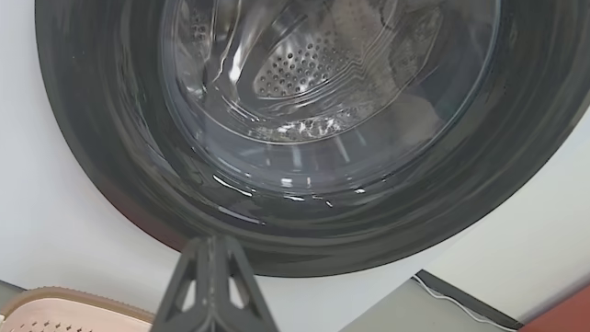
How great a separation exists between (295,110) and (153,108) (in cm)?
14.1

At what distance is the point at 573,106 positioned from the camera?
0.430 metres

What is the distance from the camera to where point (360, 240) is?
0.472m

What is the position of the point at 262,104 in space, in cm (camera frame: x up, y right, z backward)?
(5.8, -3.3, -42.6)

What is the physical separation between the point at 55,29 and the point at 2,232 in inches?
9.59

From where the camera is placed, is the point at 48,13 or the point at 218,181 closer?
the point at 48,13

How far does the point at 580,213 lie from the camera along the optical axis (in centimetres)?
112.7

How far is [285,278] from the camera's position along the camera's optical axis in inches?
20.95

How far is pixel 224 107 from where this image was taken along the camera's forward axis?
40.8cm

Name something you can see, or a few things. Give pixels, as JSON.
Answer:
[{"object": "laundry basket", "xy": [35, 331]}]

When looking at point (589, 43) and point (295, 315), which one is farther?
point (295, 315)

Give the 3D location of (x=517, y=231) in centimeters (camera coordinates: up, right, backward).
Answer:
(-15.7, 51.4, -113.0)

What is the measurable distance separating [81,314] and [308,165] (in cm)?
29.1

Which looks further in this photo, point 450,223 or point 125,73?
point 450,223

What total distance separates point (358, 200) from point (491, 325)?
106.4cm

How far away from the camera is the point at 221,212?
42.6 centimetres

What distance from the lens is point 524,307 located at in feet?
4.310

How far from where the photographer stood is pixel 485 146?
45.5 cm
